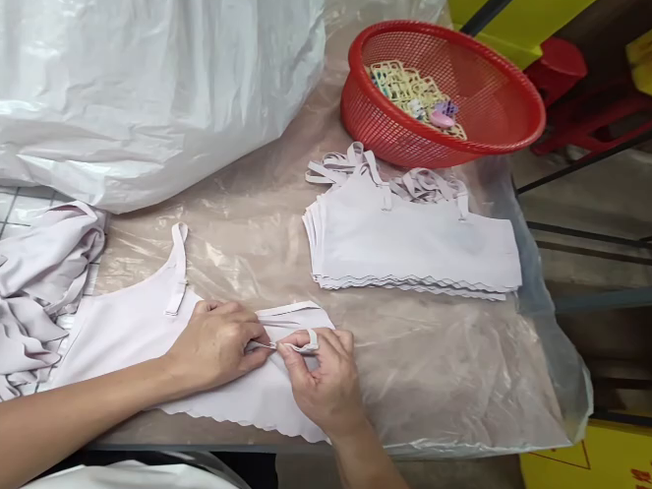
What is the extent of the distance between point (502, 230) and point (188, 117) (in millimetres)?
474

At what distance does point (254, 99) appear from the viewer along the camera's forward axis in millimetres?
323

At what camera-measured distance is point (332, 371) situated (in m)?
0.28

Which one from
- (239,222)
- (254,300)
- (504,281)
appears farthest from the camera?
(504,281)

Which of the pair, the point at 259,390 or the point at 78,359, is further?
the point at 259,390

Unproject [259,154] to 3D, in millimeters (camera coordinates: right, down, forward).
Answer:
(-91, -156, 437)

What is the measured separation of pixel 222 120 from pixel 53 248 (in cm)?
22.0

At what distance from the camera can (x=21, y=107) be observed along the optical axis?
19.3 centimetres

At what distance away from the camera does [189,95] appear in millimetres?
261

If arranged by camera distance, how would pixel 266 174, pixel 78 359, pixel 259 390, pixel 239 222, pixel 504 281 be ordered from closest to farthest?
1. pixel 78 359
2. pixel 259 390
3. pixel 239 222
4. pixel 266 174
5. pixel 504 281

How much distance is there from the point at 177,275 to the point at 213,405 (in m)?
0.18

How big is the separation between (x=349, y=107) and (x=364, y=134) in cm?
5.6

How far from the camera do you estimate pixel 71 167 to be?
0.24 metres

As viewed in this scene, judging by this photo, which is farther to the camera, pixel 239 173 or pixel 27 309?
pixel 239 173

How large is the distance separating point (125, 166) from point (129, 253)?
118 mm

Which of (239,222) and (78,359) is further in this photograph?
(239,222)

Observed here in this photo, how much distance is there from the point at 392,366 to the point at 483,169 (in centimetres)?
48.6

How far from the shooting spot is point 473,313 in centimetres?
51.7

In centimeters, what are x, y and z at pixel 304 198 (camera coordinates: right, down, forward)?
(-3.5, -8.3, 47.0)

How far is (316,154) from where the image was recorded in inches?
21.03

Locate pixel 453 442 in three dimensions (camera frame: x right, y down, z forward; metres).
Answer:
(0.145, 0.307, 0.383)

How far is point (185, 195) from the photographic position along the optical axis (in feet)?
1.19

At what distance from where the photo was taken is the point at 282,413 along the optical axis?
0.29 m
